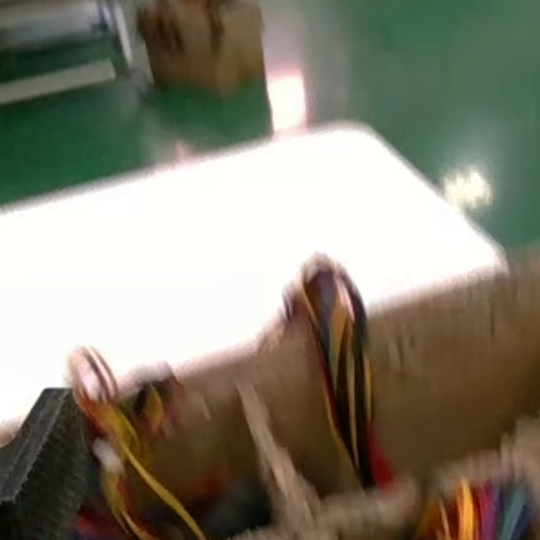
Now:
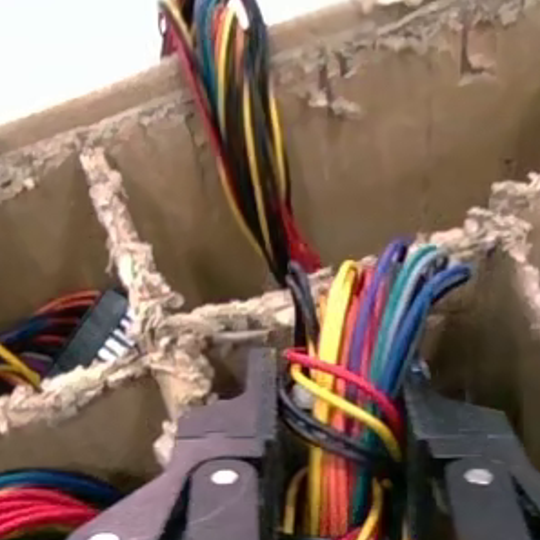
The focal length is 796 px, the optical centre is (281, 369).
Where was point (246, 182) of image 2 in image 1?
[345, 417]
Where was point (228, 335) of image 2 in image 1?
[353, 527]
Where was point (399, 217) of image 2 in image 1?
[443, 436]
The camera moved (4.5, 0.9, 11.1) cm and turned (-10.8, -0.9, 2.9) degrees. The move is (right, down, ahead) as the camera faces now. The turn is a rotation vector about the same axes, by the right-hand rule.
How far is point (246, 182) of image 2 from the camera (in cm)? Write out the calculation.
In image 1: (345, 417)
Lens distortion: small
With the camera's turn undone = (345, 417) rotated by (10.8, 0.9, -2.9) degrees = (357, 263)
Disparity in x = 357 - 246 = 111 px
Pixels from centre = 357 - 281 = 76 px
Depth = (focal length * move right - pixels from centre * move ahead) / disparity = (796 * 4.5 - 76 * 11.1) / 111 = (3582 - 843.6) / 111 = 2738.4 / 111 = 24.7 cm
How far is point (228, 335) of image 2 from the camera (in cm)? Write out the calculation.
In image 1: (353, 527)
Lens distortion: small
With the camera's turn undone = (353, 527) rotated by (10.8, 0.9, -2.9) degrees = (368, 371)
Disparity in x = 368 - 228 = 140 px
Pixels from centre = 368 - 281 = 87 px
Depth = (focal length * move right - pixels from centre * move ahead) / disparity = (796 * 4.5 - 87 * 11.1) / 140 = (3582 - 965.7) / 140 = 2616.3 / 140 = 18.7 cm
